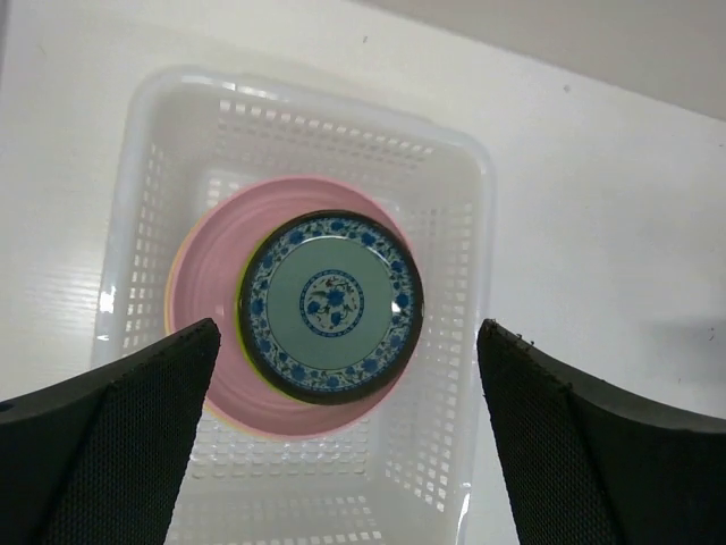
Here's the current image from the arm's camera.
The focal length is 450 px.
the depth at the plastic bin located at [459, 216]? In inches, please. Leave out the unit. 14.4
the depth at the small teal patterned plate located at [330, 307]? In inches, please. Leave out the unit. 13.9
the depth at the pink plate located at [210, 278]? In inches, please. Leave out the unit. 12.4
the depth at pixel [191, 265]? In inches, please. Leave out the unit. 12.0
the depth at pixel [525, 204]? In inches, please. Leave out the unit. 19.2
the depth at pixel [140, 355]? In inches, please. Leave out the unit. 4.3
